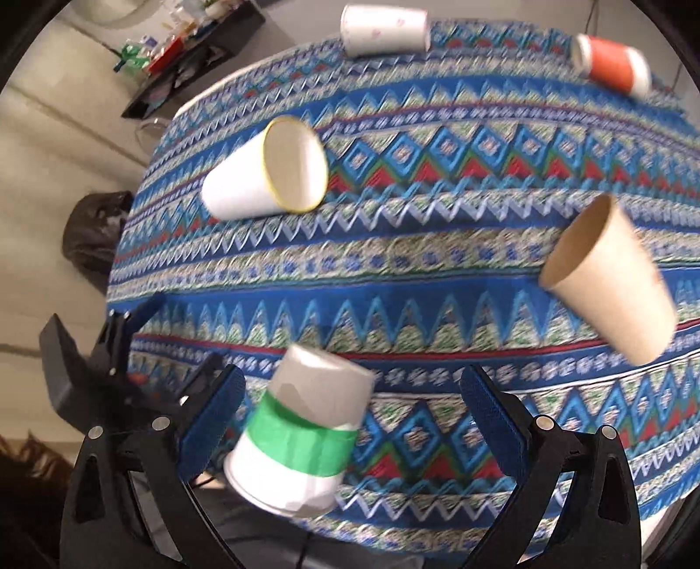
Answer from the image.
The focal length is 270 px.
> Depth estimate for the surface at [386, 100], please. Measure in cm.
20.6 cm
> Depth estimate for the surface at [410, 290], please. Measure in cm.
16.8 cm
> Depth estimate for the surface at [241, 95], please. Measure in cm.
30.1 cm
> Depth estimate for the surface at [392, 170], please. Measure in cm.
18.9 cm
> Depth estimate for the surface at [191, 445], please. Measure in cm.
6.3 cm
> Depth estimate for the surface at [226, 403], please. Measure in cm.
9.2 cm
